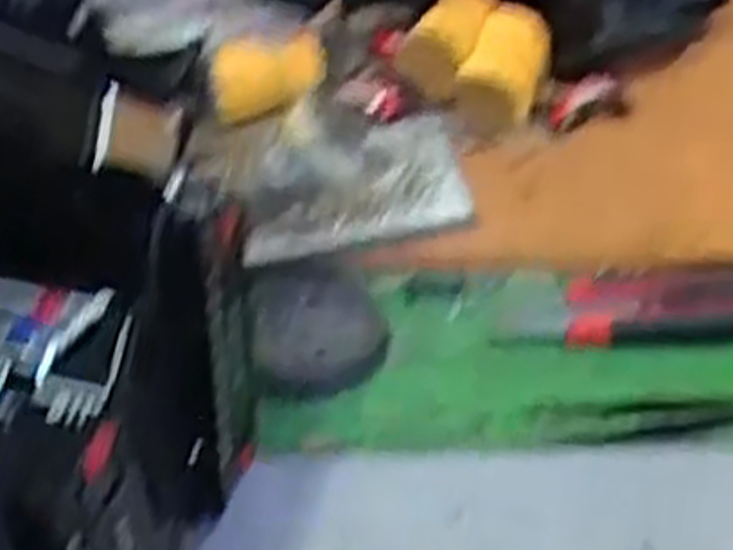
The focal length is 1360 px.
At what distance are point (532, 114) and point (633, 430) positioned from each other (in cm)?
22.5

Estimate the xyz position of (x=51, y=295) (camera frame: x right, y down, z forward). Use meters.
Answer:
(-0.095, 0.006, 0.407)

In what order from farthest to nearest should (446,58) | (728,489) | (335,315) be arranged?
1. (446,58)
2. (335,315)
3. (728,489)

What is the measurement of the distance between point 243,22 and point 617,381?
275mm

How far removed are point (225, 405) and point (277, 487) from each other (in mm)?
71

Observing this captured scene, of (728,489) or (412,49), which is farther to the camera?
(412,49)

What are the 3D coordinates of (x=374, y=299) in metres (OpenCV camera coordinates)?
(0.003, 0.010, 0.596)

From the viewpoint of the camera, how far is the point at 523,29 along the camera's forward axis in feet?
2.31

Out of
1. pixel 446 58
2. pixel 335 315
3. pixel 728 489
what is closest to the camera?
pixel 728 489

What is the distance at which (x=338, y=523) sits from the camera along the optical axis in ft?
1.61

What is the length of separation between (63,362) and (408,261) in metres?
0.25

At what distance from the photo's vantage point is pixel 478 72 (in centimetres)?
71.3

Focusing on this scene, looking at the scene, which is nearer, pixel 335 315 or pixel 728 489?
pixel 728 489

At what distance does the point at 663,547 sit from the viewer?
0.47m

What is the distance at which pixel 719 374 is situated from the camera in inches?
21.29

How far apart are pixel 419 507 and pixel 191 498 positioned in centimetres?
8.2

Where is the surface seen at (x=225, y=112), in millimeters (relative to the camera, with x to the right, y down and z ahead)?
(-73, -85, 701)

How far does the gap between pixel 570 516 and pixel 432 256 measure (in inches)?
6.34

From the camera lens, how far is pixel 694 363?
548 mm

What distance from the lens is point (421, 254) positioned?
24.04 inches

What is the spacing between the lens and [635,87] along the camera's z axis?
68.7cm

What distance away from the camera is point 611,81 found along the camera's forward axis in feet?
2.24
